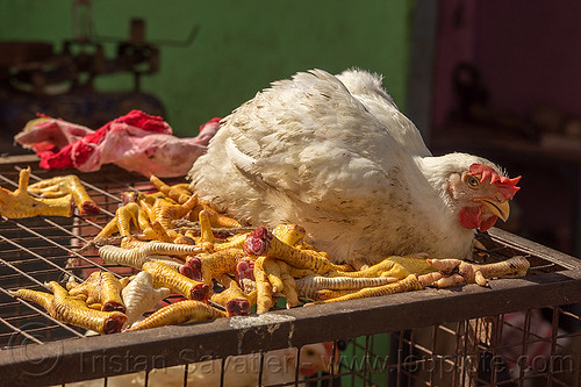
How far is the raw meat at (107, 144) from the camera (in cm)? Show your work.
Endpoints: (16, 135), (206, 149)
True size ≈ 22.8 cm
Apparent size = sqrt((206 - 16)^2 + (149 - 135)^2) = 191 px
Focal length ≈ 1640 px
Depth = focal length * true size / apparent size = 1640 * 22.8 / 191 = 195.8 cm
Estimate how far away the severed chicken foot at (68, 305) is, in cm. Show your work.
Endpoints: (22, 289), (117, 332)
True size ≈ 9.5 cm
Apparent size = sqrt((117 - 22)^2 + (332 - 289)^2) = 104 px
Depth = focal length * true size / apparent size = 1640 * 9.5 / 104 = 149.8 cm
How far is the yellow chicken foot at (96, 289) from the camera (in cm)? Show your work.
Endpoints: (66, 284), (123, 288)
True size ≈ 5.3 cm
Apparent size = sqrt((123 - 66)^2 + (288 - 284)^2) = 57 px
Depth = focal length * true size / apparent size = 1640 * 5.3 / 57 = 152.5 cm
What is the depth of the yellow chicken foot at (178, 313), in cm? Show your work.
Endpoints: (127, 328), (228, 316)
True size ≈ 9.1 cm
Apparent size = sqrt((228 - 127)^2 + (328 - 316)^2) = 102 px
Depth = focal length * true size / apparent size = 1640 * 9.1 / 102 = 146.3 cm
